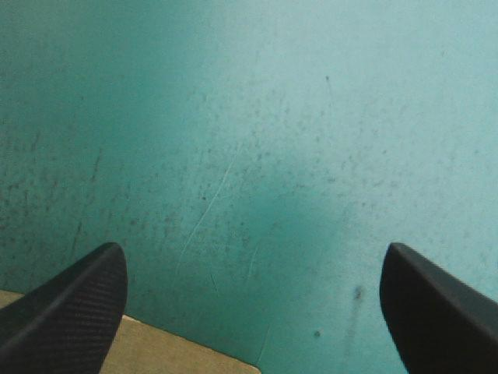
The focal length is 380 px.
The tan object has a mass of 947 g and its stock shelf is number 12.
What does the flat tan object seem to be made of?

It looks like it is made of cardboard or wood.

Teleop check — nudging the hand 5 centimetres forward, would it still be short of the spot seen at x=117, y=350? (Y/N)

Y.

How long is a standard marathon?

About 42.2 kilometres

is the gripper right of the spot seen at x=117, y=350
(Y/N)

Y.

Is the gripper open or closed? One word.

Open

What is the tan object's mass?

The tan object's mass is 947 g.

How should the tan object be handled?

Grip it gently by an edge.

